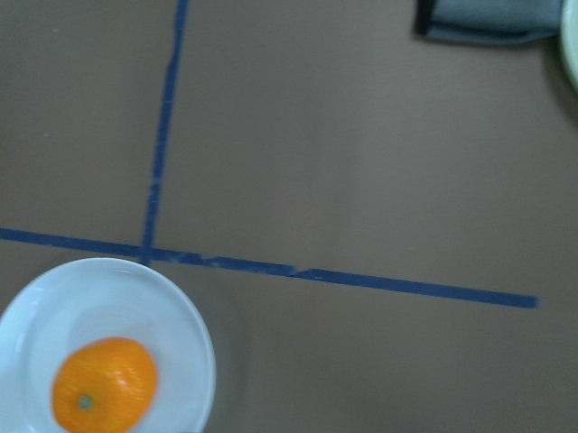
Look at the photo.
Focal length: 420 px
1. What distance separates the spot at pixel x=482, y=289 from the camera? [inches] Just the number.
13.3
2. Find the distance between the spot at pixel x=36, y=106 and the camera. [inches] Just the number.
14.5
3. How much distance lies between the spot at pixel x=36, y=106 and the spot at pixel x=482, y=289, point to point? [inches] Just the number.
16.2
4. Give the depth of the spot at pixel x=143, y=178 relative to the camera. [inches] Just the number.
14.2
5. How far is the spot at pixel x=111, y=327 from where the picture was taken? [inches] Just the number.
13.9
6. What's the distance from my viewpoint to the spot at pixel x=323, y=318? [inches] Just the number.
13.6
